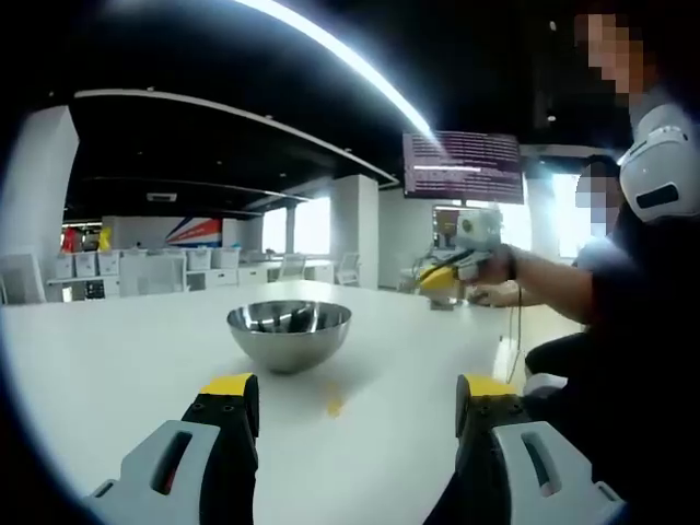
Depth estimate for the point at (245,164), please. Answer in centimetres.
380.9 cm
Determine the distance from the point at (261,440) to the point at (452,137). Answer in centimetres.
123.2 cm
If you measured from the camera, would the point at (348,243) or the point at (538,328) be closer?
The point at (538,328)
The point at (261,440) vs the point at (170,345), which is nearer the lens?
The point at (261,440)
Along the viewing direction, how far away is the point at (452,137)? Answer in centimetres.
92.1 cm
distance the point at (538,328) and the point at (170,345)
Answer in centimetres.
87.5 cm
What's the range from the camera to the point at (455,229)? Answer in centimetres.
101.1 cm
Please compute the straight-line distance between the point at (455,229) and the point at (348,243). Answer in centimetres.
373.6 cm
